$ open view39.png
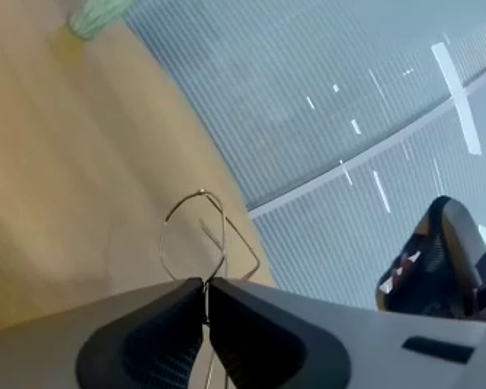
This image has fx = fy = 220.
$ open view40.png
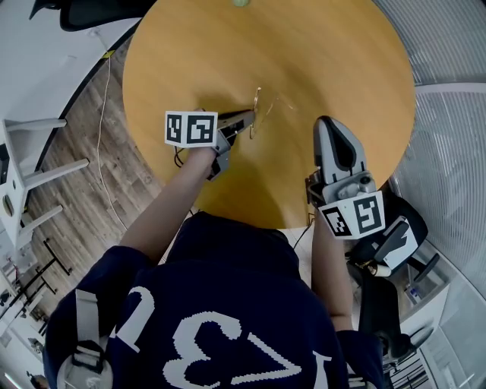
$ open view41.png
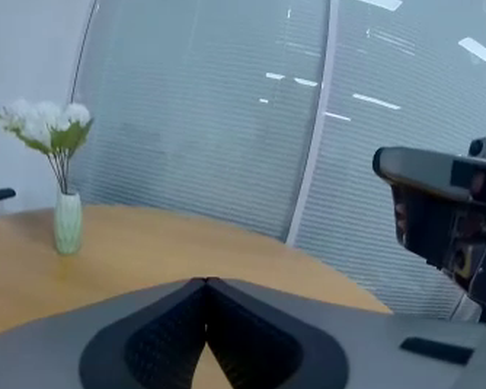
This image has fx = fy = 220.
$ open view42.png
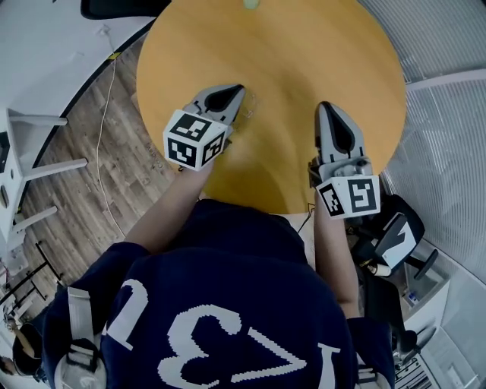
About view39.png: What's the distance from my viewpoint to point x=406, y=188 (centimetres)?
77.7 centimeters from the camera.
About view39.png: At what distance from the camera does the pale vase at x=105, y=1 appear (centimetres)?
Around 19.7 centimeters.
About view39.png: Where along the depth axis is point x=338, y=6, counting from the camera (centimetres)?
Around 60.0 centimeters.
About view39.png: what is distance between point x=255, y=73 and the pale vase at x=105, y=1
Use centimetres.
It comes to 56.9 centimeters.
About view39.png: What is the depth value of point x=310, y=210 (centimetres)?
Roughly 81.8 centimeters from the viewpoint.
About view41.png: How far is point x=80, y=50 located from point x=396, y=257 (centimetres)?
Somewhere around 170.6 centimeters.
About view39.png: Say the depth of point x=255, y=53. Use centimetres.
The camera is 67.2 centimeters from point x=255, y=53.
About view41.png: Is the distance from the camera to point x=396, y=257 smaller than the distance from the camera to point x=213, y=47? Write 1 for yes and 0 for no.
0
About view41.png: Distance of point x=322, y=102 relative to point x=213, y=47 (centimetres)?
Estimated: 47.4 centimeters.
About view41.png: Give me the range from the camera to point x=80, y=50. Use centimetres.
The depth is 72.4 centimeters.
